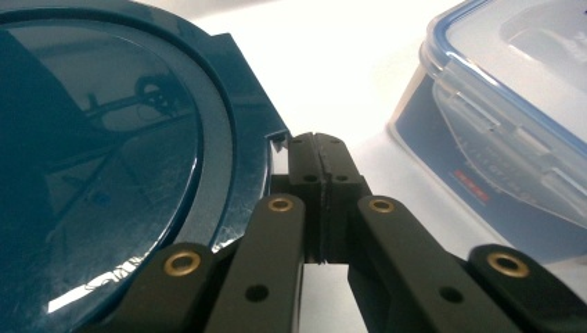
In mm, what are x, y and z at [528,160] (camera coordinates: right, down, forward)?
(87, -2, 111)

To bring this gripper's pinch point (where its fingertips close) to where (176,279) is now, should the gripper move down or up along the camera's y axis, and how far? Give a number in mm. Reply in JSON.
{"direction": "down", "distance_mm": 19}

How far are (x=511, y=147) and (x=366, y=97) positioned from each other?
0.093 metres

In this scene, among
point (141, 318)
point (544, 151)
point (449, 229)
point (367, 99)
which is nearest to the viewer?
point (141, 318)

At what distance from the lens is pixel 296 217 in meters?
0.073

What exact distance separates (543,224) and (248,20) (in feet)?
0.695

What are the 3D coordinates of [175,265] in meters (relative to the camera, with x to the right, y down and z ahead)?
(-0.024, 0.020, 0.062)

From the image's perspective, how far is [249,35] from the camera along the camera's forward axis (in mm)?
210

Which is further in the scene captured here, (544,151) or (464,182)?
(464,182)

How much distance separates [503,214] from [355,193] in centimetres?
10.4

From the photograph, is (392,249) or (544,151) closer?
(392,249)

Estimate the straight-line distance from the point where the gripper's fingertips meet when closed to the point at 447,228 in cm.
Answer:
8.6

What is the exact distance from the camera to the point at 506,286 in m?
0.054

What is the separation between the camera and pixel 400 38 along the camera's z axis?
223mm

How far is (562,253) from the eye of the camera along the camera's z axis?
0.426 ft

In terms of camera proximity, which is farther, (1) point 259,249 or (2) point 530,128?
(2) point 530,128

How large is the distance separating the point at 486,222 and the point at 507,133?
63mm

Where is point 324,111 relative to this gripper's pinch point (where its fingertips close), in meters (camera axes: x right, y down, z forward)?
(0.009, -0.035, 0.071)

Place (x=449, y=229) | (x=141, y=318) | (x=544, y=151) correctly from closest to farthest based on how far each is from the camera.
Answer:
(x=141, y=318) < (x=544, y=151) < (x=449, y=229)

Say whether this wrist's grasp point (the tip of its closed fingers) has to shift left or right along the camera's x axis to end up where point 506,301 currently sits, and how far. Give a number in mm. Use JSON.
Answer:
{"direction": "right", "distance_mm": 27}

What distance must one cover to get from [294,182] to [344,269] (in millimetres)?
70

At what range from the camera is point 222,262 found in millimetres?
66

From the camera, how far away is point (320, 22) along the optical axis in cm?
22.3

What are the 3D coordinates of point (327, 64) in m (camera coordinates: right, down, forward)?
(0.023, -0.069, 0.203)

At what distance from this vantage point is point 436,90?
0.421ft

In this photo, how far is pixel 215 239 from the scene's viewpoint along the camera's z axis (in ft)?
0.297

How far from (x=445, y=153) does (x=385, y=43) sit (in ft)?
0.350
